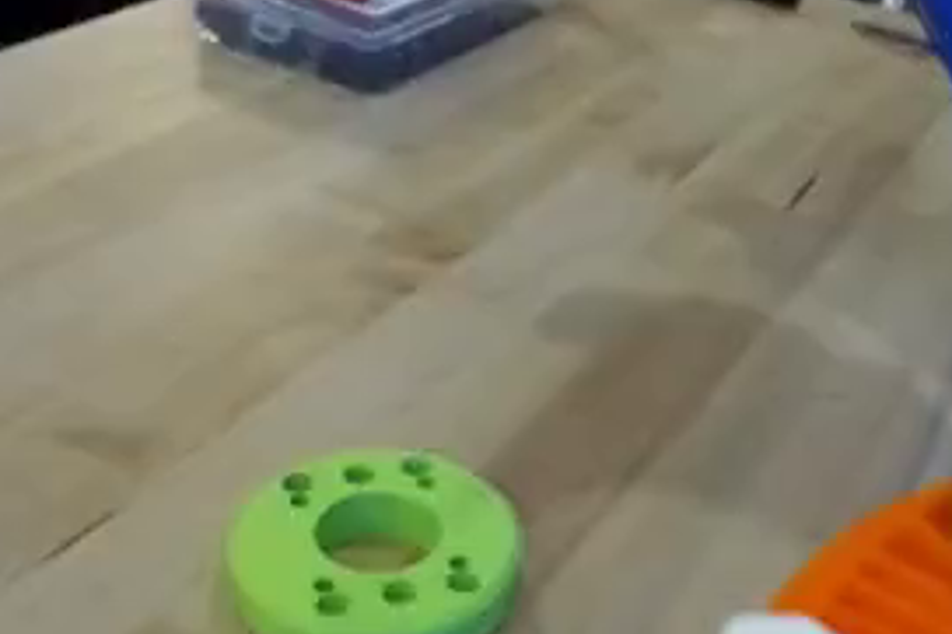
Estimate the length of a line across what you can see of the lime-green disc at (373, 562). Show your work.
Real size ≈ 8.6 cm
Edge pixels: (229, 562), (519, 562)
Apparent size = 519 − 229 = 290 px
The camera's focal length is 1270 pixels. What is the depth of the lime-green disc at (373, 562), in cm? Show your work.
Depth = focal length × real size ÷ apparent size = 1270 × 8.6 ÷ 290 = 37.7 cm
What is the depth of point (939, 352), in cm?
56.1
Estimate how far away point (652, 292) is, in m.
0.572
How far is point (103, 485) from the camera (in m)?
0.425
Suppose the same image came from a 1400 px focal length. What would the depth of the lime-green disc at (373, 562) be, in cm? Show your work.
Depth = focal length × real size ÷ apparent size = 1400 × 8.6 ÷ 290 = 41.5 cm
